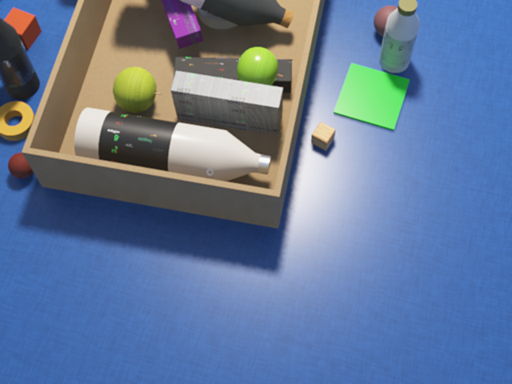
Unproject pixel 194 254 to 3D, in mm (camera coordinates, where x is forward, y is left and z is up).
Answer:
(1249, 99, -100)

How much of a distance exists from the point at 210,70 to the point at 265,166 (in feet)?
0.718

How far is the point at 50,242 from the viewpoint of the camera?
1262 mm

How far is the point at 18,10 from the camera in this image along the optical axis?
55.44 inches

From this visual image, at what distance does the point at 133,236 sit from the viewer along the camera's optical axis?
1.264 m

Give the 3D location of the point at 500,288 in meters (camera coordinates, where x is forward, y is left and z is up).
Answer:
(1.217, -0.379, -0.150)

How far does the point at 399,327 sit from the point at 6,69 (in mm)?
759

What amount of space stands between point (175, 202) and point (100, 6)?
1.351ft

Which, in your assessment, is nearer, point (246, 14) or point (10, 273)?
point (10, 273)

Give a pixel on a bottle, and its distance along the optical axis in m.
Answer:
(399,37), 1.301 m

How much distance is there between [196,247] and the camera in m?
1.254

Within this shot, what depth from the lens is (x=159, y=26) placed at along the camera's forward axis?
1441 millimetres

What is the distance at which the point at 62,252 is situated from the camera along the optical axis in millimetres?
1254

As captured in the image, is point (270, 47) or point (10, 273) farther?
point (270, 47)

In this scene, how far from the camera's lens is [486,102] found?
136.3 centimetres

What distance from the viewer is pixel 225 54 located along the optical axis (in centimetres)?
141.3

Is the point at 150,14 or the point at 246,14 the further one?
the point at 150,14

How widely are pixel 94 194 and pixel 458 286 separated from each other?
1.977ft
